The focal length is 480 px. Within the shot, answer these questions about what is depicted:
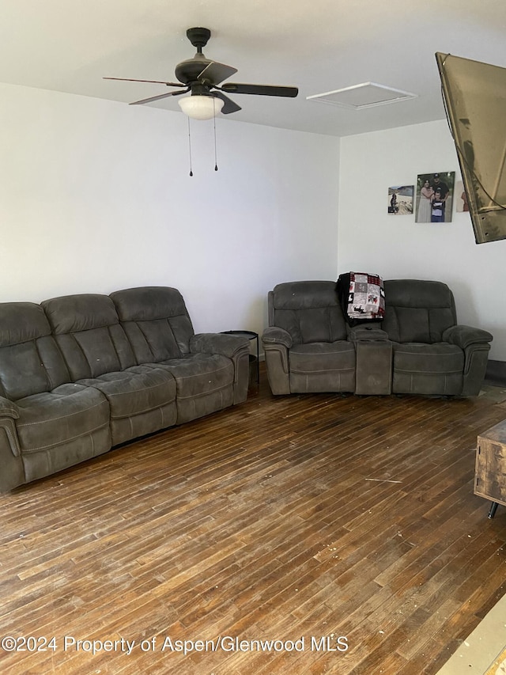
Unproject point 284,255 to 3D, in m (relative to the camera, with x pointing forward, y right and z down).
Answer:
(5.67, 0.37, -0.97)

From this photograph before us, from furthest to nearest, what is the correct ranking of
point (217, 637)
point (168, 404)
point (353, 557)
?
point (168, 404), point (353, 557), point (217, 637)

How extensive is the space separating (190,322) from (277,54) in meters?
2.38

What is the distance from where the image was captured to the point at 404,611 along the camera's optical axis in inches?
76.3

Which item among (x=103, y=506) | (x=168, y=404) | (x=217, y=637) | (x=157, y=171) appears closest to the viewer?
(x=217, y=637)

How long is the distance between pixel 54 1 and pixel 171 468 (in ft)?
8.73

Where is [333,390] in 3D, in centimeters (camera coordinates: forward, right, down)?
(443, 74, 49)

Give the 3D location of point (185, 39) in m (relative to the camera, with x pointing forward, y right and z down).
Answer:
(2.81, -0.40, -1.75)

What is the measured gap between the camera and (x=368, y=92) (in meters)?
3.90

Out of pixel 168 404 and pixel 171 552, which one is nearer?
pixel 171 552

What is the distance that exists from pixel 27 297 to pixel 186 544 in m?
2.46

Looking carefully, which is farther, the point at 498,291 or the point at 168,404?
the point at 498,291

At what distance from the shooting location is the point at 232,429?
3807 millimetres

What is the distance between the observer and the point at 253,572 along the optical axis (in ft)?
7.14

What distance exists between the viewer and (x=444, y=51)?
3072 millimetres

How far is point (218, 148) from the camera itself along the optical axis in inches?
191

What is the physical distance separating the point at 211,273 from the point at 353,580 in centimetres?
349

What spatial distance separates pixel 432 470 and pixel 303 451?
0.86 m

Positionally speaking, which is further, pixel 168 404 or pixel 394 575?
pixel 168 404

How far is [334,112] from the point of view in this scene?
4633 mm

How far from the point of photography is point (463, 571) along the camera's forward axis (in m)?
2.15

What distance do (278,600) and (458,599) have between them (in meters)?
0.75

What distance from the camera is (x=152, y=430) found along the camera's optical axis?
141 inches
